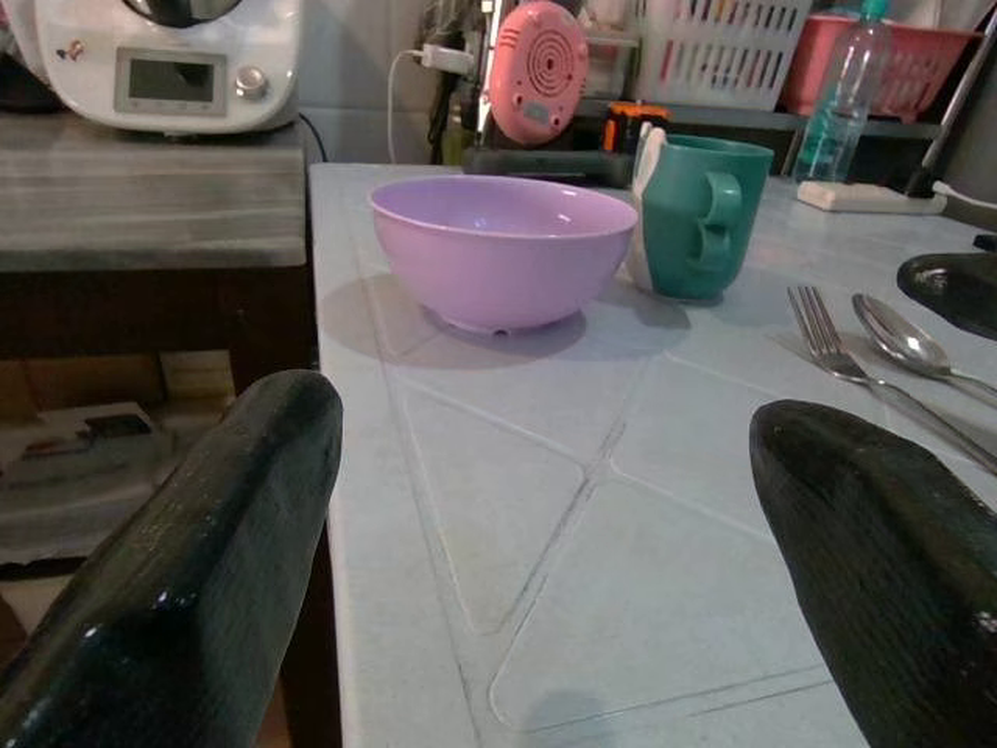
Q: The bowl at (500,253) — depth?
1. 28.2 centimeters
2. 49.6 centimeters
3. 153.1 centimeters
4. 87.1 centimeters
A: 1
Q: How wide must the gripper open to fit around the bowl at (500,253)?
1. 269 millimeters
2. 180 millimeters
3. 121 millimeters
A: 3
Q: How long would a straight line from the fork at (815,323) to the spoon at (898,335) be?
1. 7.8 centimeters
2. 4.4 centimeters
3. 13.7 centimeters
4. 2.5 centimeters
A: 2
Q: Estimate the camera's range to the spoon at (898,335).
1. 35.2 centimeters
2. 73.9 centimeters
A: 1
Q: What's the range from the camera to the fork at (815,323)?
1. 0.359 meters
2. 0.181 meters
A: 1
